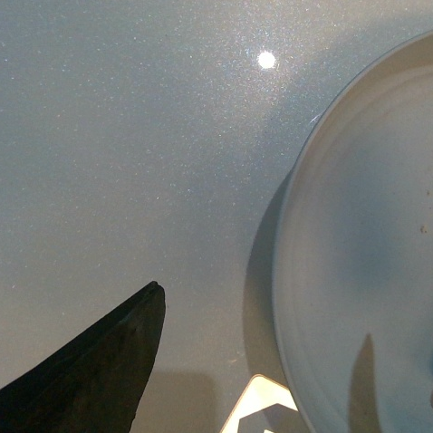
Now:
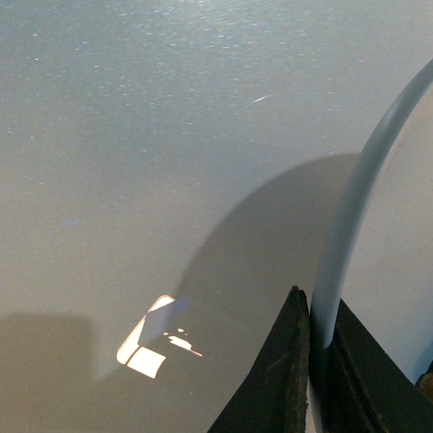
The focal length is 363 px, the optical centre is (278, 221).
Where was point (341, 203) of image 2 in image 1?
moved
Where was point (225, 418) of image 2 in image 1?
on the gripper
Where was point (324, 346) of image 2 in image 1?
on the gripper
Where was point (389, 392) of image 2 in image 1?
on the gripper
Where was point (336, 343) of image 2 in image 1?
on the gripper
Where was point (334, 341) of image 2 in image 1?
on the gripper
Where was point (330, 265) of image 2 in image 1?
moved
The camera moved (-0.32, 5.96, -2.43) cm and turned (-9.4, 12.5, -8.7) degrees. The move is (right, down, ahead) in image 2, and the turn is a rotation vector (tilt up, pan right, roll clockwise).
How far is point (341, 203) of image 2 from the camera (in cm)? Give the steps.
In image 1: it moved, so can't triangulate
Depth by eye ≈ 8.4 cm
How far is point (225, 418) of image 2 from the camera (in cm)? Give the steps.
In image 1: it moves with the camera, so can't triangulate
Depth by eye ≈ 6.1 cm
